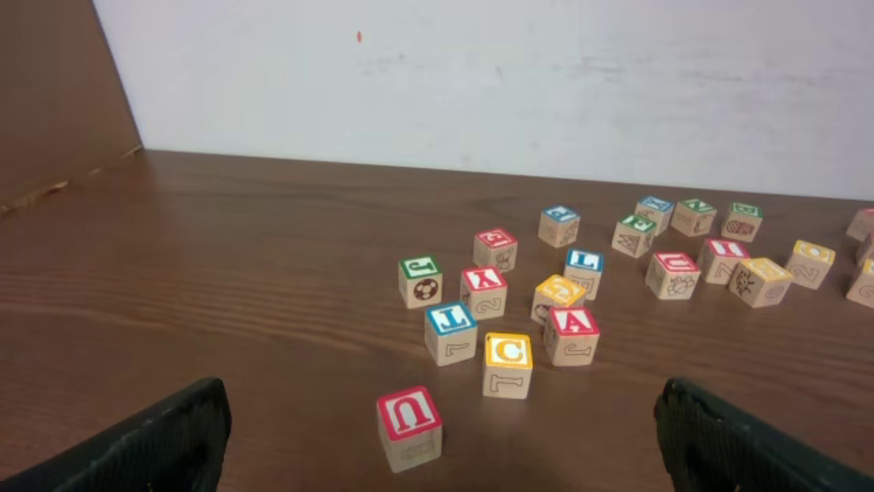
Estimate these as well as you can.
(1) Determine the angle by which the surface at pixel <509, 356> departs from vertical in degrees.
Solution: 87
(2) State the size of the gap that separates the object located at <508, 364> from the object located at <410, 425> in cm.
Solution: 4.3
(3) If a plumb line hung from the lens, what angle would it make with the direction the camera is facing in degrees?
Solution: 58
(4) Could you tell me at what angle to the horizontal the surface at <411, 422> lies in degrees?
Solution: 1
